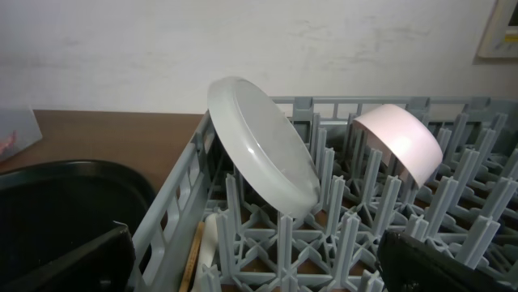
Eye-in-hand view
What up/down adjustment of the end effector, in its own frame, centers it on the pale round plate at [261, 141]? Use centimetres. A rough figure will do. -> 3 cm down
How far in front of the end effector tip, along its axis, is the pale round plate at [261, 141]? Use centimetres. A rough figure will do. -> 16 cm
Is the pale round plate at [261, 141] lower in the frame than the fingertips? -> no
